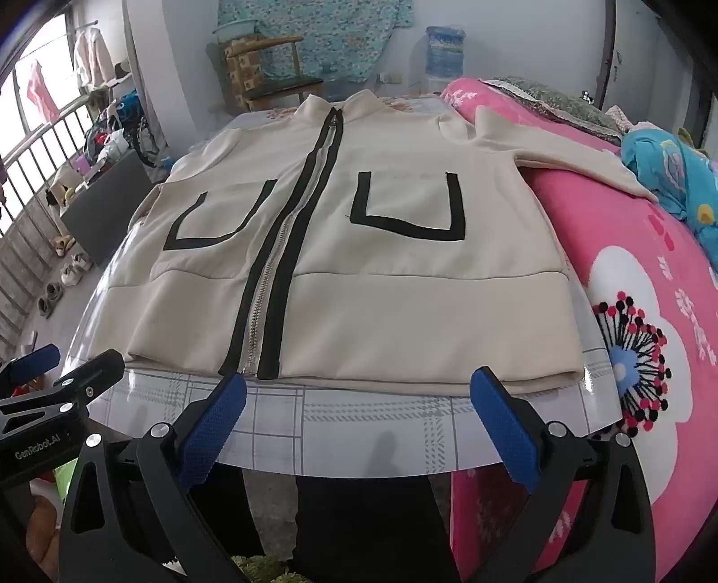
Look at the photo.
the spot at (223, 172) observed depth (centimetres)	35.6
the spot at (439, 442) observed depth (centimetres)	15.1
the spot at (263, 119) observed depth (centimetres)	54.3
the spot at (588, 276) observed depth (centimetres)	20.0
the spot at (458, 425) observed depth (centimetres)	15.6
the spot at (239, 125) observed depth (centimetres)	54.3
